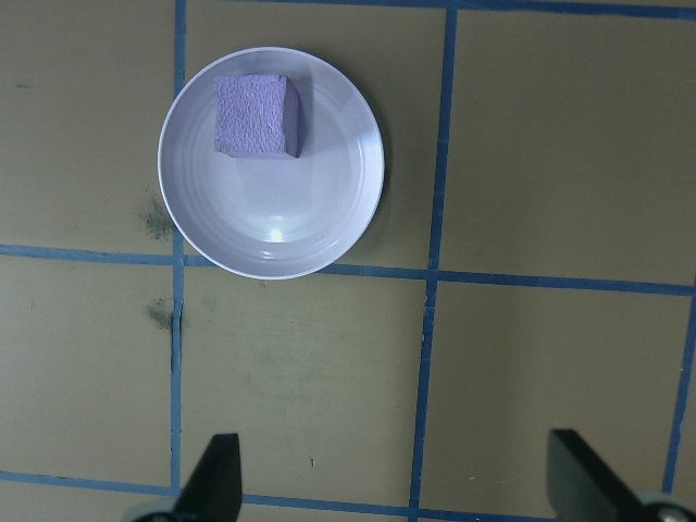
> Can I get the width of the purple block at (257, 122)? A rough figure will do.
About 7 centimetres.
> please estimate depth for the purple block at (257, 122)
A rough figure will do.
Somewhere near 40 centimetres.
